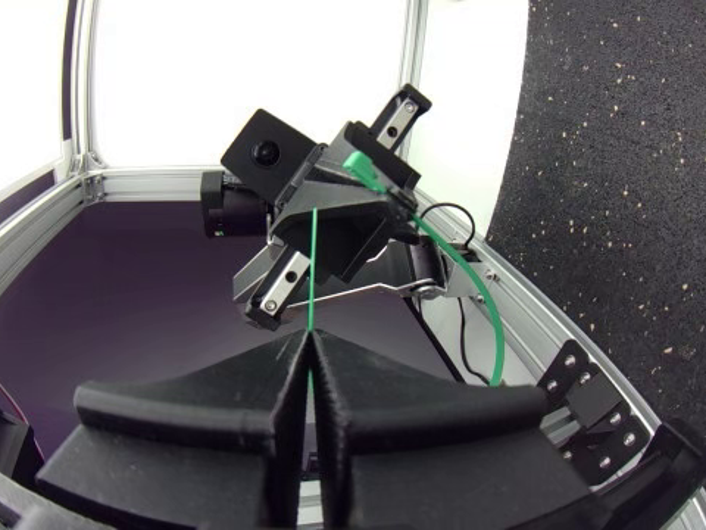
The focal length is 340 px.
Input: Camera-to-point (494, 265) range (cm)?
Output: about 44.3 cm
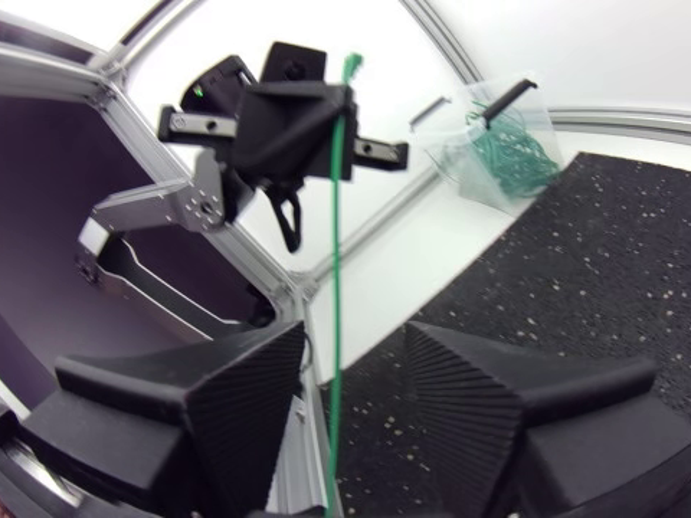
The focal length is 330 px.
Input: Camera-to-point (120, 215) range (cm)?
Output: about 32.1 cm
